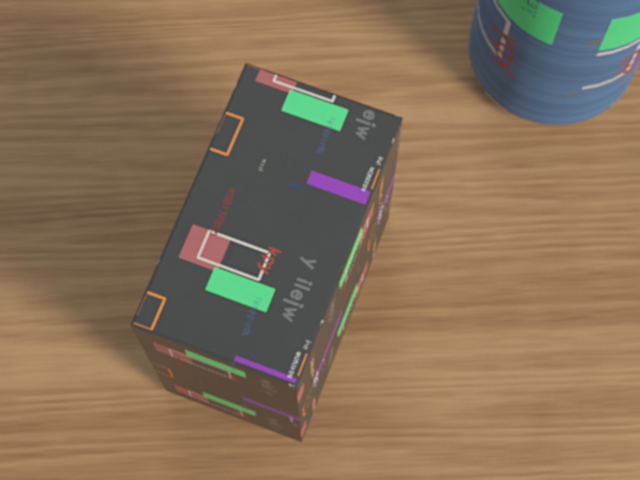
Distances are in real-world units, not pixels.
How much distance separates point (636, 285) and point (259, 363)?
0.463 ft

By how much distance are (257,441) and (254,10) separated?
0.14 meters

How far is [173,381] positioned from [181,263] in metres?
0.06

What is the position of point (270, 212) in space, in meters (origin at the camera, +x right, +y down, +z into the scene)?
(-0.012, -0.007, 0.329)

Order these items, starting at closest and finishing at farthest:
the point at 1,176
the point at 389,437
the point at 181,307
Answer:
the point at 181,307 < the point at 389,437 < the point at 1,176

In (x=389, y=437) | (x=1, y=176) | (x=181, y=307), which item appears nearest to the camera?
(x=181, y=307)

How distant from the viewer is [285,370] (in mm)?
317

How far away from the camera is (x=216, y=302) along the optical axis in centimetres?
32.2

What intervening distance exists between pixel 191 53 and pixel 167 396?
0.11 meters

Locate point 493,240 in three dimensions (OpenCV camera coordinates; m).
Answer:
(0.053, 0.000, 0.409)

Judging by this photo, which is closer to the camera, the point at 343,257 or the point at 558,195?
the point at 343,257

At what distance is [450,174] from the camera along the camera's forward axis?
1.363ft

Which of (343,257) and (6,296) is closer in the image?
(343,257)

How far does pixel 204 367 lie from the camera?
336mm

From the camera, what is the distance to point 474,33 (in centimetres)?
40.8

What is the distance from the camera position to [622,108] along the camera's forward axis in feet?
1.39

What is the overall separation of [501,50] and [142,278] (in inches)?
4.98

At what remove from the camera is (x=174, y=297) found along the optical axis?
0.32 m

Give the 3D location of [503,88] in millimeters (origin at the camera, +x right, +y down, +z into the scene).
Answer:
(56, -46, 406)

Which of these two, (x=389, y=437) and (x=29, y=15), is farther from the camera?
(x=29, y=15)

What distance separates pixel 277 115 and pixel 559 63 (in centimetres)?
8.9

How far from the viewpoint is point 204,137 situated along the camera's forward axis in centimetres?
42.0

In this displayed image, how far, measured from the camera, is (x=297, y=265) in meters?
0.33
